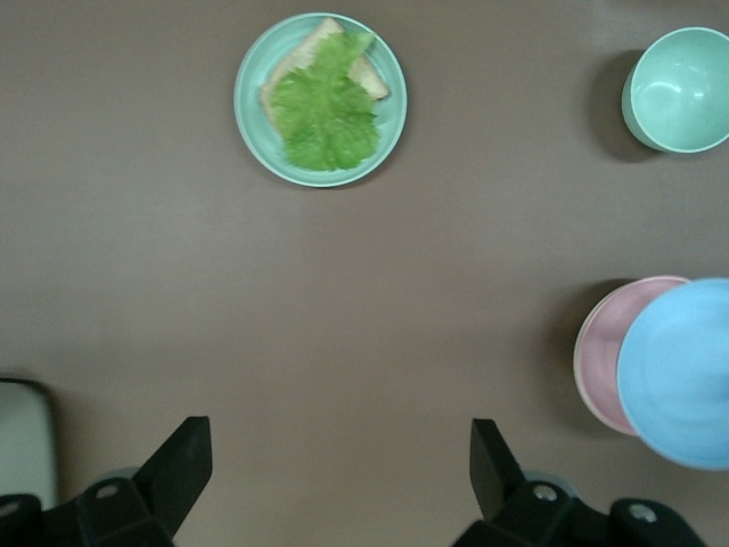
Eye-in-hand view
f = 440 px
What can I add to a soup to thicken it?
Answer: A cornstarch slurry
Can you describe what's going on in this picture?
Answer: A plain grayish-brown surface is seen from above, with bread and leafy lettuce on a mint-green plate near the top. An empty green bowl is at the upper right, and a blue dish overlaps a pink one below it. Two black gripper fingers reach in from the bottom, and part of a pale object shows at the lower left.
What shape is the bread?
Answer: Roughly triangular
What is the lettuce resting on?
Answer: The lettuce is on a piece of bread, which sits on a mint-green plate.
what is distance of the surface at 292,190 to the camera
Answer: 21.4 inches.
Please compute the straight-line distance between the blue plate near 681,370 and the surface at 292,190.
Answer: 18.6 inches.
